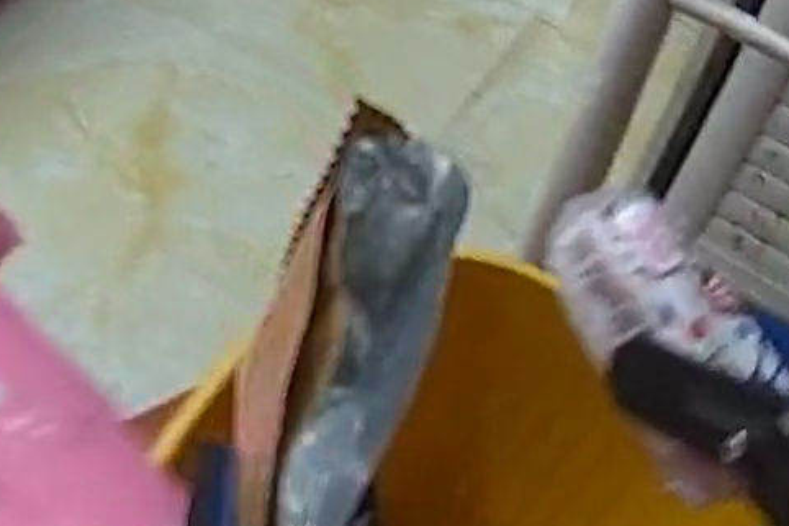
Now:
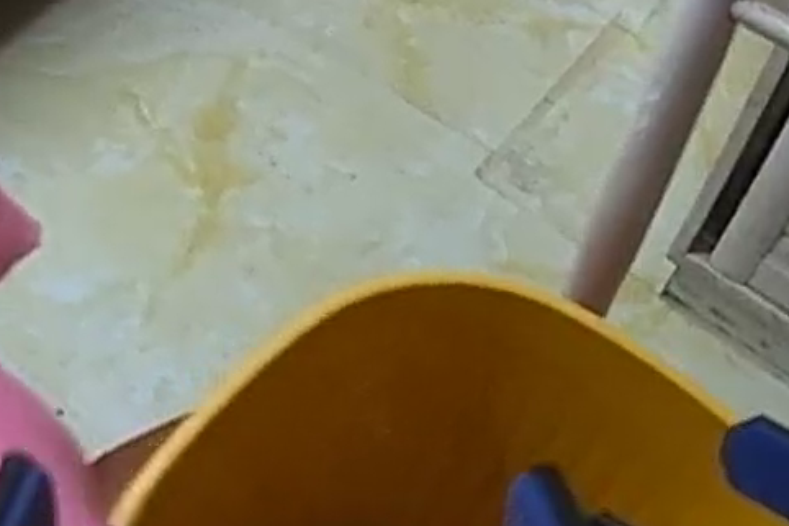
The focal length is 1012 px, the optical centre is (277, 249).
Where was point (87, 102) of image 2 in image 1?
[26, 113]
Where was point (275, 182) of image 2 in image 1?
[215, 185]
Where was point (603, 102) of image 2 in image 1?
[530, 95]
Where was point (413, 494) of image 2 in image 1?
[392, 462]
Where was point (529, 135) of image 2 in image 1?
[460, 129]
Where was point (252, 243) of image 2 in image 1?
[196, 245]
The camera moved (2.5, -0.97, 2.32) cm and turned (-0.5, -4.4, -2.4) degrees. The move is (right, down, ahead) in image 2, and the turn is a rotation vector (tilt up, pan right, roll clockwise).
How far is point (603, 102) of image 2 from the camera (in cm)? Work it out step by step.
Match in image 1: (530, 95)
Lens distortion: too large to triangulate
Depth by eye ≈ 134.0 cm
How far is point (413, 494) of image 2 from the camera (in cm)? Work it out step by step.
Match in image 1: (392, 462)
Lens distortion: small
With the camera's turn undone = (392, 462) rotated by (0.5, 4.4, 2.4) degrees = (462, 461)
Disparity in x = 462 - 413 = 49 px
Pixels from centre = 462 - 277 = 185 px
Depth = (focal length * move right - pixels from centre * move ahead) / disparity = (1012 * 2.5 - 185 * 2.32) / 49 = (2530 - 429.2) / 49 = 2100.8 / 49 = 42.9 cm
